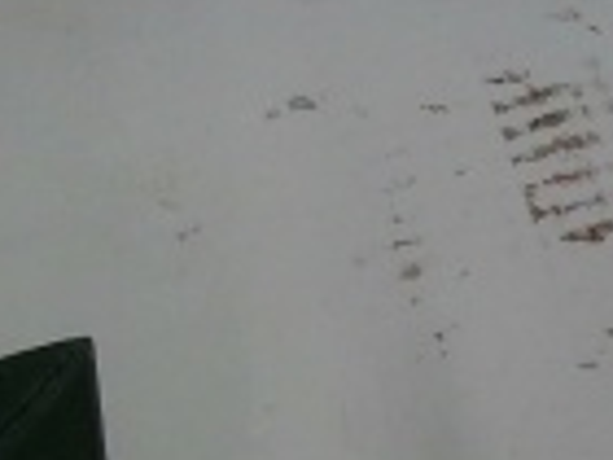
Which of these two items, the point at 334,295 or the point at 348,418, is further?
the point at 334,295

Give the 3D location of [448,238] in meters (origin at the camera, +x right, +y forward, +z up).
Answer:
(0.042, 0.280, -0.003)

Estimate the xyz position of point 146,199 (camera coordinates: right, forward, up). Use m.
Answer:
(-0.048, 0.302, 0.009)

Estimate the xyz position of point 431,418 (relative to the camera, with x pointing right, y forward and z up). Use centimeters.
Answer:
(3.3, 24.6, -5.0)

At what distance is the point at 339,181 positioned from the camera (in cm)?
29.7

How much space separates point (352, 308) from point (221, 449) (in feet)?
0.176

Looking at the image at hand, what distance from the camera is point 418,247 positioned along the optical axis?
0.916 feet

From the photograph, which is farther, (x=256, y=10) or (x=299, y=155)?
(x=256, y=10)

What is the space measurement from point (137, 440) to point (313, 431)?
0.152 feet

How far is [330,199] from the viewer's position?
0.294 m

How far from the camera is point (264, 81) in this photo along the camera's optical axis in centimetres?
32.6

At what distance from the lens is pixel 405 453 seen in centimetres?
24.2

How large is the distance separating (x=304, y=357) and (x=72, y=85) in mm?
133

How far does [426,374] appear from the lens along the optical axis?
254mm

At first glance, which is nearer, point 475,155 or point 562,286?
point 562,286

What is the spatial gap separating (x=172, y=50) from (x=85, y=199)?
2.60 inches

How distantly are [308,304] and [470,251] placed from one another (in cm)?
5.0

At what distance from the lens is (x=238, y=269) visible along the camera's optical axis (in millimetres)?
283

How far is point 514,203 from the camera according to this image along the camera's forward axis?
28.4cm

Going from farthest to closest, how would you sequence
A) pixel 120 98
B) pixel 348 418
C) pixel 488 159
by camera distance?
1. pixel 120 98
2. pixel 488 159
3. pixel 348 418

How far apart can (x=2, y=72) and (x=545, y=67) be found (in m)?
0.182

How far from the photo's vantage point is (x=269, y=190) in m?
0.298

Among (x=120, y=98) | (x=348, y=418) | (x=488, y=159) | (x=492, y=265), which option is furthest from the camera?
(x=120, y=98)
